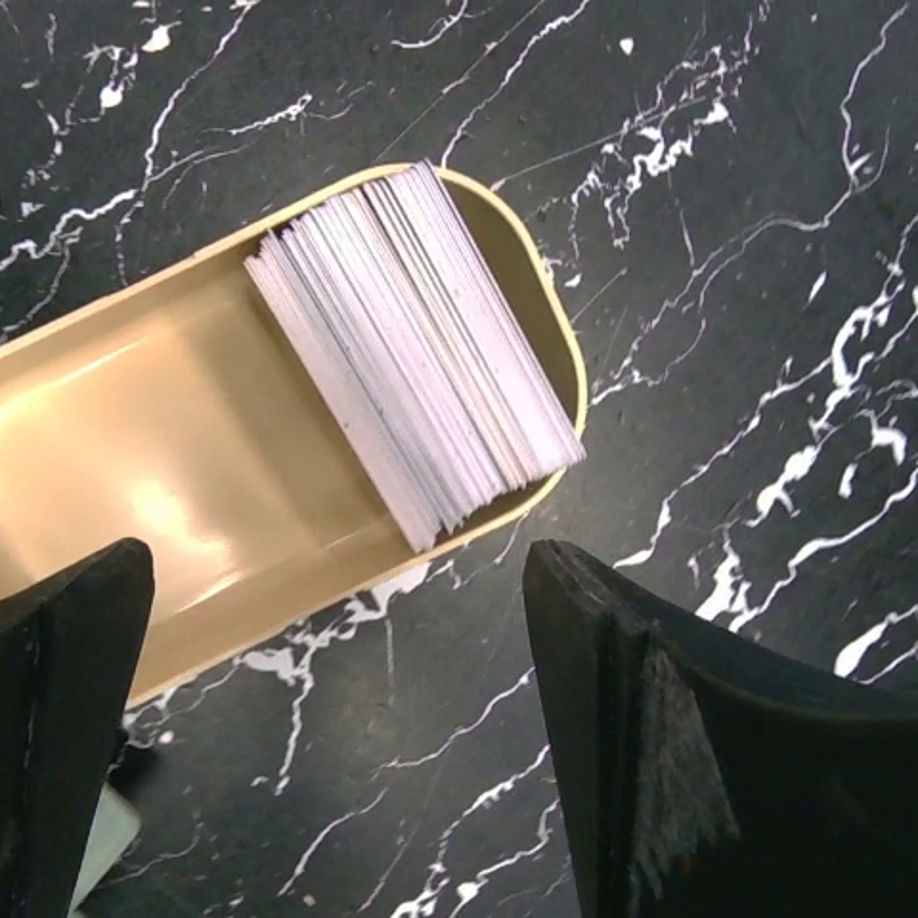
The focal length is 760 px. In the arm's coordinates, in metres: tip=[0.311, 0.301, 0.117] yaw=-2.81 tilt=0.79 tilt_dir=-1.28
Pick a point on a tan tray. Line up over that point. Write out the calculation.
Tan tray: at (157, 415)
Going straight down, the gripper lands at: (332, 492)
Error right in the image ≈ -0.055 m
Error up in the image ≈ 0.025 m
Image right, in the arm's axes = (cos(yaw), sin(yaw)) = (cos(-2.81), sin(-2.81)) = (-0.946, -0.326)
Image up, in the arm's axes = (-sin(yaw), cos(yaw)) = (0.326, -0.946)
Move = error right * image right + error up * image up = -0.055 * (-0.946, -0.326) + 0.025 * (0.326, -0.946) = (0.060, -0.006) m
Goal = tip + move = (0.311, 0.301) + (0.060, -0.006) = (0.371, 0.295) m
Length of the move = sqrt(0.060^2 + (-0.006)^2) = 0.060 m
Lined up already (within 0.02 m)? 0.060 >= 0.02, so no
